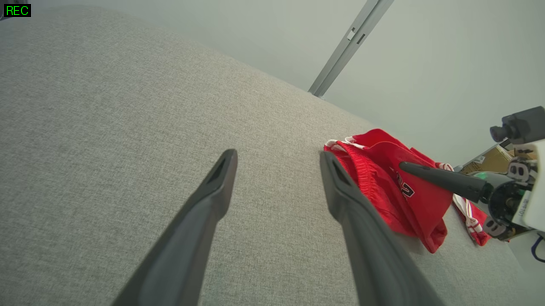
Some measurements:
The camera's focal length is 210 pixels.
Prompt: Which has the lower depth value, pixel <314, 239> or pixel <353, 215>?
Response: pixel <353, 215>

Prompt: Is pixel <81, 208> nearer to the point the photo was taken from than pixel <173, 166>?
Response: Yes

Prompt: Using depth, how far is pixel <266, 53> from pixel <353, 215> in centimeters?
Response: 69.4

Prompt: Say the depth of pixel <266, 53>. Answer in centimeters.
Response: 68.3

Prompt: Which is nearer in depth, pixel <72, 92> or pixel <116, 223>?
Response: pixel <116, 223>

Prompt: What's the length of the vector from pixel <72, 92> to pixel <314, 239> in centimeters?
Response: 29.2

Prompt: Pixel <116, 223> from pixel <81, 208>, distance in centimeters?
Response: 2.8

